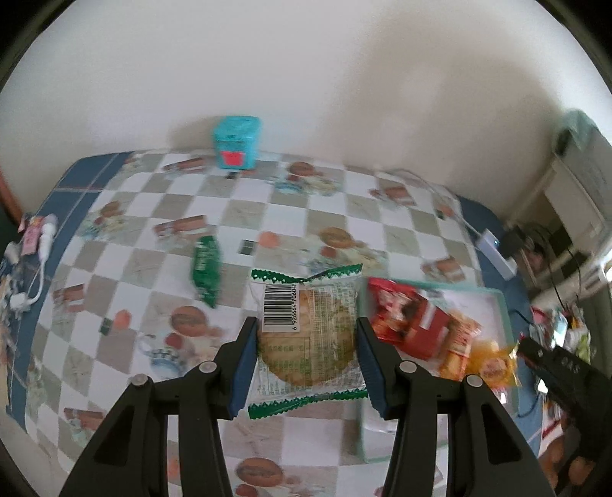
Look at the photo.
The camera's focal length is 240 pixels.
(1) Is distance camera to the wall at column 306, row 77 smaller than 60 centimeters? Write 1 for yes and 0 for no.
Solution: 1
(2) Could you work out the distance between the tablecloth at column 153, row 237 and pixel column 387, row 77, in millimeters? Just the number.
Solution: 482
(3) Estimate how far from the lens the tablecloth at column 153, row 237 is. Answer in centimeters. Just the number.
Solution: 31.3
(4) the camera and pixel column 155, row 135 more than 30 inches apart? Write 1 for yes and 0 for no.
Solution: 0
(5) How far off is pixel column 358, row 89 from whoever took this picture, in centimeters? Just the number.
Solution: 33.2
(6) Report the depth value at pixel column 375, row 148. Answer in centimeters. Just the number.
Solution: 43.3
